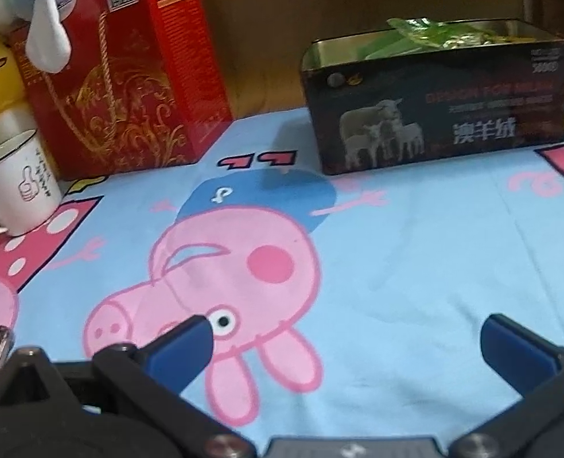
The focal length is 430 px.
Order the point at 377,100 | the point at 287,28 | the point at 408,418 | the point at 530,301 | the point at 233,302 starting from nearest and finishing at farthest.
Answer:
the point at 408,418 < the point at 530,301 < the point at 233,302 < the point at 377,100 < the point at 287,28

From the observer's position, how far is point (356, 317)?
211 mm

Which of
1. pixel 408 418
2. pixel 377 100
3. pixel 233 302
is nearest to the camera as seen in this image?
pixel 408 418

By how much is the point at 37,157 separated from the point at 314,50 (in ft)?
0.995

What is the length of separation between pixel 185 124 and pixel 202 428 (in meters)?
0.363

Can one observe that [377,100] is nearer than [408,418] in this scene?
No

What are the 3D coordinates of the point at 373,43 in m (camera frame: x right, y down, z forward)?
(0.082, -0.175, 0.371)

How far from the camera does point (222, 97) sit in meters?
0.465

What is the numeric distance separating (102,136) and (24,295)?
19.5cm

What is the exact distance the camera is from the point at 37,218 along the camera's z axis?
40.1 cm

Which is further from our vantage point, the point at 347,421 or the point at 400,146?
the point at 400,146

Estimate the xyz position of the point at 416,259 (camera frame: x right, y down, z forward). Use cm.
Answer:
(7.4, 1.7, 23.0)

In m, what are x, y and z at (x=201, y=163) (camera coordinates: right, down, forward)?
(-0.080, -0.063, 0.411)

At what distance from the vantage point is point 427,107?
28.4 cm

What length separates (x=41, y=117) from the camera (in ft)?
1.437

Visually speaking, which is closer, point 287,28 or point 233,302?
point 233,302

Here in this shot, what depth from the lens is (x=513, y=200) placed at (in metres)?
0.244

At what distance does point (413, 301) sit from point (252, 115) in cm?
34.4

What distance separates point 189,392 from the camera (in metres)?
0.200

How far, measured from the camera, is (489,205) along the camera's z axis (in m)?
0.247

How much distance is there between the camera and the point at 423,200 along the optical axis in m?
0.271

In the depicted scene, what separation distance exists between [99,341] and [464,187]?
25.9cm

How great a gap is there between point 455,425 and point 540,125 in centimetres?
24.3
